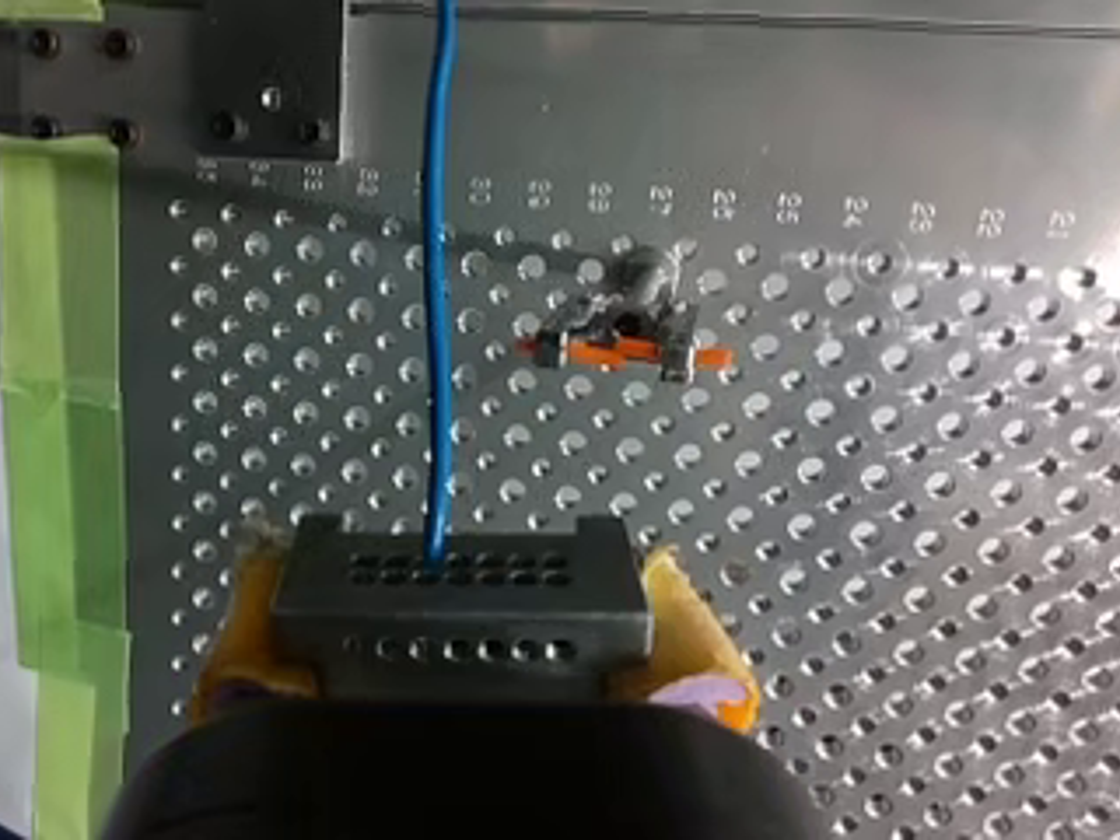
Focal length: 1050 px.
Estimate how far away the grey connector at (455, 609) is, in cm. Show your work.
Actual span ≈ 4.4 cm
Opposite edges: (274, 609), (649, 609)
Apparent span = 649 - 274 = 375 px
Distance = focal length · actual span / apparent span = 1050 · 4.4 / 375 = 12.3 cm
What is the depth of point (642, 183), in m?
0.346
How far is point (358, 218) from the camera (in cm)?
36.9
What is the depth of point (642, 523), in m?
0.373
